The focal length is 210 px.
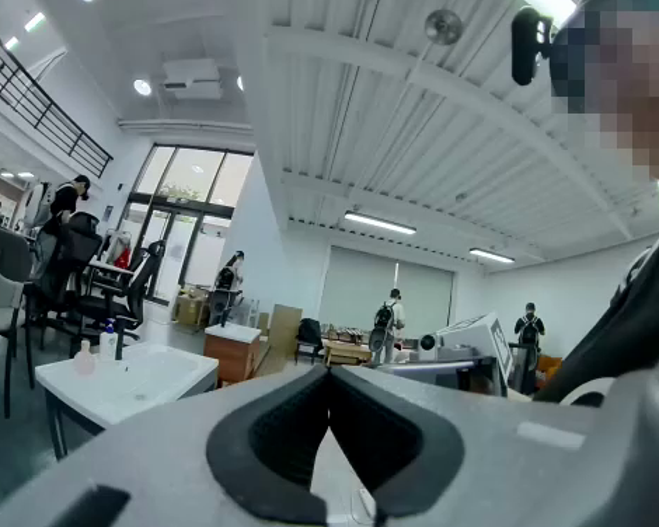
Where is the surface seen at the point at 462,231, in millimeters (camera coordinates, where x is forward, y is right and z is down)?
(3354, 2328, -553)

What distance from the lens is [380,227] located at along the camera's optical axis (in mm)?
4478

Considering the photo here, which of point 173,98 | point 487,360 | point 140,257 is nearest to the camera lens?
point 487,360

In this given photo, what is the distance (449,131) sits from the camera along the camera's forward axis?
1694 mm

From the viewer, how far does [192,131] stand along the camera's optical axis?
4.740 m

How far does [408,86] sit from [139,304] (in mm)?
2923

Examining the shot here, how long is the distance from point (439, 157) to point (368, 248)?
3.149m

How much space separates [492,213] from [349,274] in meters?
3.187

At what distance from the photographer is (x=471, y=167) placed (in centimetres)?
207.2

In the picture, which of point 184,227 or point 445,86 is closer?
point 445,86

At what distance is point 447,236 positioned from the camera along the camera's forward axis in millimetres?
4232

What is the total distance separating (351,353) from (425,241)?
3093 mm

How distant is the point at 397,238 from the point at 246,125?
476.7 centimetres

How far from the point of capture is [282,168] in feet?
9.317

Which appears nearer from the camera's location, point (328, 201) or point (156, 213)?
point (328, 201)

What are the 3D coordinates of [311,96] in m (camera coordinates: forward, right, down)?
(1.634, -0.157, -1.537)

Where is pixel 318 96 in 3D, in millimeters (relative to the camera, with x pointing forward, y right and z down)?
(1625, -92, -1526)

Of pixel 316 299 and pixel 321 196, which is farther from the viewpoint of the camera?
pixel 316 299

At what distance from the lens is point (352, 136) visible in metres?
2.066

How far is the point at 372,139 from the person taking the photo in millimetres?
2056

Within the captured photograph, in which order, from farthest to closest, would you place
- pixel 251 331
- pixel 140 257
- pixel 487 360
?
pixel 140 257
pixel 251 331
pixel 487 360

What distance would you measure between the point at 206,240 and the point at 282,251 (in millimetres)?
2045

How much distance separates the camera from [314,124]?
1974mm
